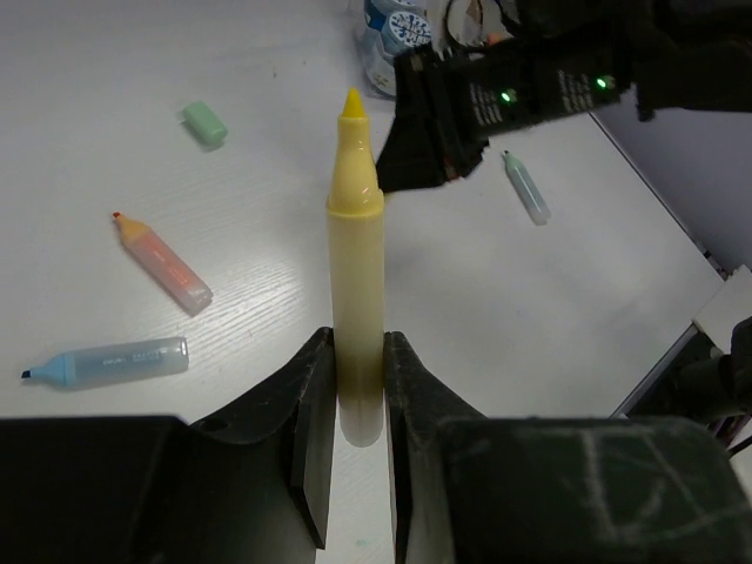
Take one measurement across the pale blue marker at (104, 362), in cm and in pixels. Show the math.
Physical size ≈ 2.2 cm
Edge pixels: (102, 346), (106, 378)
Size in the image = √((106 − 102)² + (378 − 346)²) = 32 px
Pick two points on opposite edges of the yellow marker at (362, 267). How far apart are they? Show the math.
Physical size ≈ 1.3 cm
Edge pixels: (330, 267), (383, 267)
Size in the image = 383 − 330 = 53 px
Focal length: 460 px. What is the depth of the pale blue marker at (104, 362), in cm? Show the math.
Distance = focal length × physical size / size in the image = 460 × 2.2 / 32 = 31.6 cm
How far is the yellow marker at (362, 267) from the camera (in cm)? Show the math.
Distance = focal length × physical size / size in the image = 460 × 1.3 / 53 = 11.3 cm
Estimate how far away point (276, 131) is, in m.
0.46
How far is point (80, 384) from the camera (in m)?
0.31
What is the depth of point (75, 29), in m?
0.43
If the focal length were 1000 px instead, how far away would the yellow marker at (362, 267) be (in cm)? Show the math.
Distance = focal length × physical size / size in the image = 1000 × 1.3 / 53 = 24.5 cm
